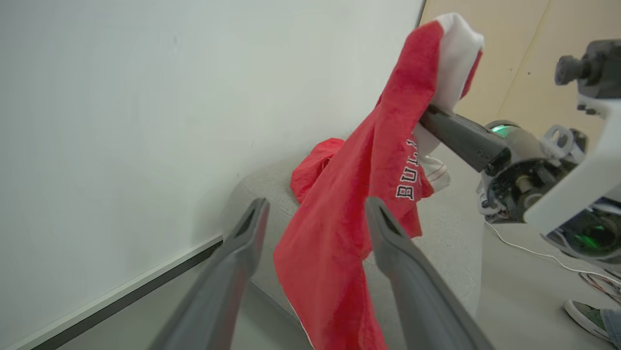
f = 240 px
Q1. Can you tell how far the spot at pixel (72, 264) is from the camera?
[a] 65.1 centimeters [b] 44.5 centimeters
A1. [b]

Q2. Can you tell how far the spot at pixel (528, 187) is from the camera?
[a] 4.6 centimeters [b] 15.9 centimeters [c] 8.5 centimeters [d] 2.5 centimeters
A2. [b]

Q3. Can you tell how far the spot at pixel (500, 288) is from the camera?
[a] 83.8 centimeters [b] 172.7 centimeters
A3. [a]

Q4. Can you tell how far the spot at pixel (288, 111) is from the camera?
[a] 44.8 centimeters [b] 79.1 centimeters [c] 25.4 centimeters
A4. [b]

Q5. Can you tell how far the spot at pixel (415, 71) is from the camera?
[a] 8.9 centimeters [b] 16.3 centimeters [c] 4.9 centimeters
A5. [b]

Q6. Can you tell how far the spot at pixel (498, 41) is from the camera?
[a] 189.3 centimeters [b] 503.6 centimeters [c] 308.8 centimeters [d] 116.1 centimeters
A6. [d]

